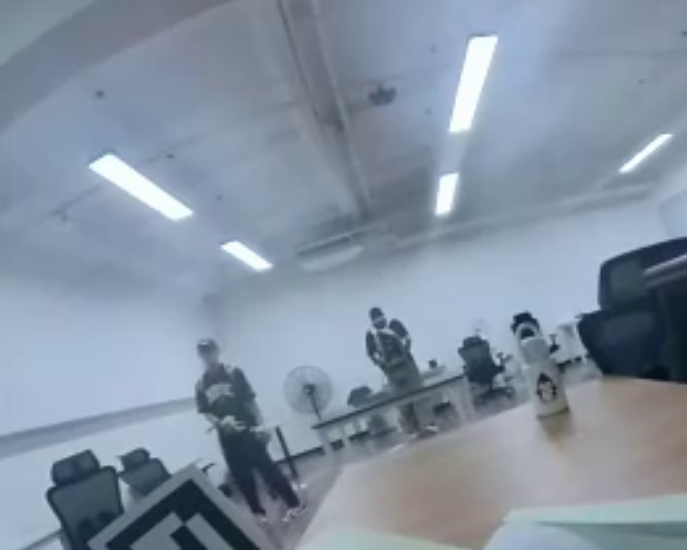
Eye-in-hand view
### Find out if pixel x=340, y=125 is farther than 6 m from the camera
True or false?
false

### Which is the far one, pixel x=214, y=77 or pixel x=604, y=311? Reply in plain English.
That would be pixel x=214, y=77.

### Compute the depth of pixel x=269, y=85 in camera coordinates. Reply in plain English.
I'd say 3.34 m.

